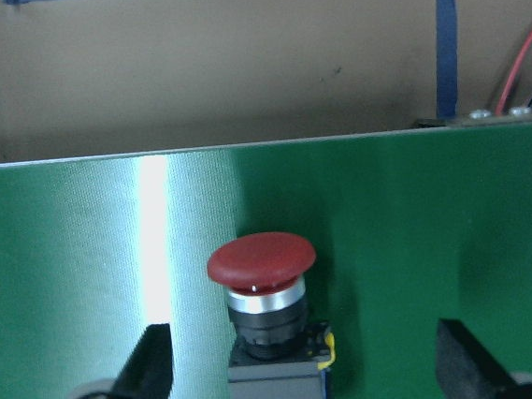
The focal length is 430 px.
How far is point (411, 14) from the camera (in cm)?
22.2
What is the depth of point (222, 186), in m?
0.176
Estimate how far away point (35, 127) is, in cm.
25.7
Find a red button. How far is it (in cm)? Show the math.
Pixel: (266, 260)
Endpoints: (208, 263), (312, 263)
Apparent span = 312 - 208 = 104 px
Real span ≈ 3.8 cm
Depth = focal length * real span / apparent span = 430 * 3.8 / 104 = 15.7 cm
